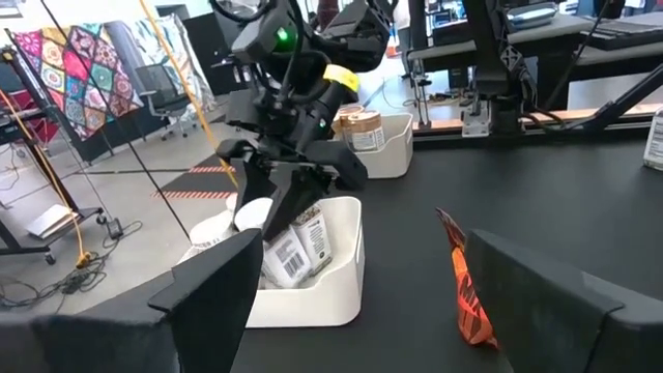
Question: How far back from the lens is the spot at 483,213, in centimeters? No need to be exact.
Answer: Depth: 47 cm.

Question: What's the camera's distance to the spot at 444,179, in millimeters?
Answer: I'd say 578 mm.

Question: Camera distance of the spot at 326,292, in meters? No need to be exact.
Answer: 0.31 m.

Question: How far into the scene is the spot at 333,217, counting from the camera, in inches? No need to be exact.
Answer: Looks like 16 in.

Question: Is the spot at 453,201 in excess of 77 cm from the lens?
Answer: no

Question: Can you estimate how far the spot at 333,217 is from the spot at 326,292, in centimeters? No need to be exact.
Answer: My estimate is 12 cm.

